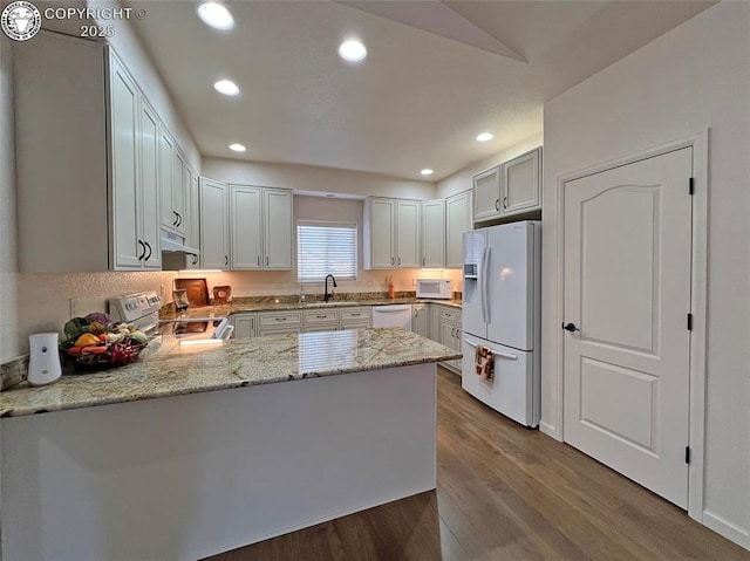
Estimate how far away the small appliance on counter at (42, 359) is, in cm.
131.2
